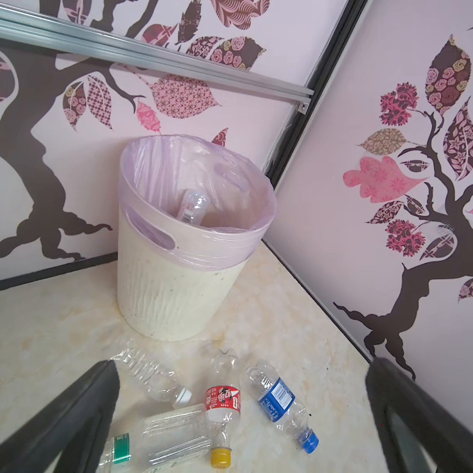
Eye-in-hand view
The yellow cap at (221, 454): how far in front of the fingers, along the direction the hand points, in millimetres? No need to be exact.
=> Roughly 148 millimetres.
Shift needed to aim at the white cap at (185, 395), excluding any forward motion, in millimetres? No need to be exact.
=> 90 millimetres to the left and 350 millimetres down, then it's aligned.
Could you tell me how far to the left or right the yellow cap at (221, 454) is from the fingers, in millimetres? No need to be exact.
=> 26 millimetres to the left, approximately.
Is moving up or moving down in the wrist cam view what aims the gripper at the yellow cap at (221, 454)?
=> Down in the wrist-cam view.
How far away along the pointing direction is the white cap at (185, 395) from the gripper fingertips, in millimetres? No need to be exact.
=> About 217 millimetres.
